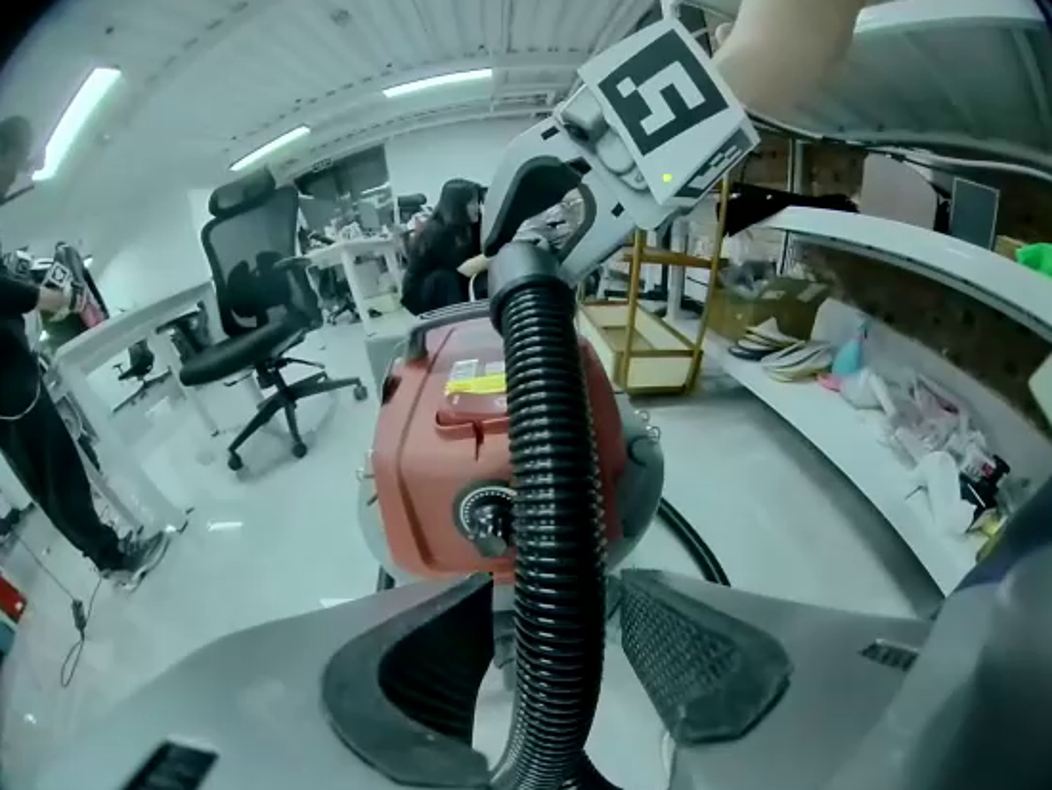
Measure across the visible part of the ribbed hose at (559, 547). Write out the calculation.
Real size ≈ 3.1 cm
Opposite edges: (517, 547), (603, 549)
Size in pixels = √((603 − 517)² + (549 − 547)²) = 86 px
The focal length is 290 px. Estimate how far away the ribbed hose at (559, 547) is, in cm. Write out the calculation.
Depth = focal length × real size / size in pixels = 290 × 3.1 / 86 = 10.5 cm
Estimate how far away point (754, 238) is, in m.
0.83
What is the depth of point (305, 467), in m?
0.81
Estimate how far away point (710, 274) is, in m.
0.68
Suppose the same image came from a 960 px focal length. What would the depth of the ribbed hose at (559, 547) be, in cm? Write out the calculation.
Depth = focal length × real size / size in pixels = 960 × 3.1 / 86 = 34.6 cm
